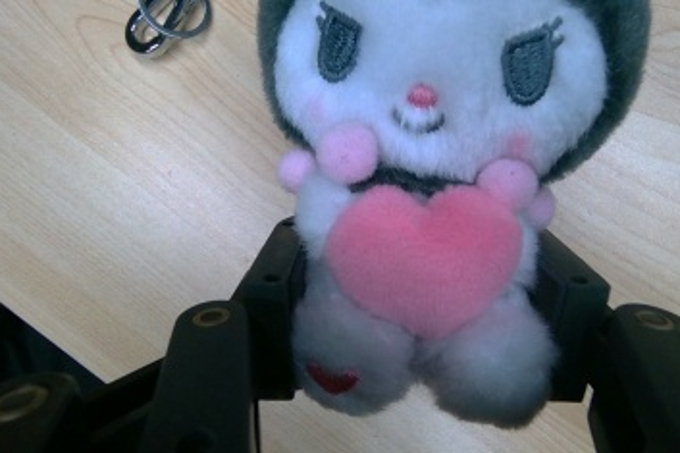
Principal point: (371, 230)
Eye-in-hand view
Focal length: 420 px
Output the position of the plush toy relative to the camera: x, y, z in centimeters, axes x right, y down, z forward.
(0.7, -0.2, 7.1)

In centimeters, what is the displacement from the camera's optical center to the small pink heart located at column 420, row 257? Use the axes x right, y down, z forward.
(0.8, 0.4, 7.0)

